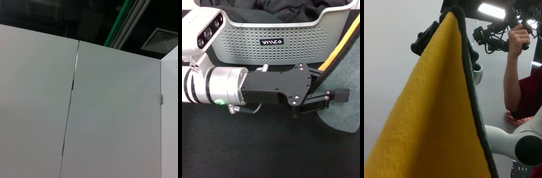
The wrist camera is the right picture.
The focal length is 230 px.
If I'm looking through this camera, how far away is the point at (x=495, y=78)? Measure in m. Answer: 1.26 m from the camera.
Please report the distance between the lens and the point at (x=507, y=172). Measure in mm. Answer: Somewhere near 994 mm.
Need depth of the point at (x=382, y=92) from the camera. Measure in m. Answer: Roughly 0.72 m.
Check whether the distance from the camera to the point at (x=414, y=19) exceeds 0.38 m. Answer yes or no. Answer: Yes
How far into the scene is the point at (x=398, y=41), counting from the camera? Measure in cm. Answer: Estimated at 75 cm.
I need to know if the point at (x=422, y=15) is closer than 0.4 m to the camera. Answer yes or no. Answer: No
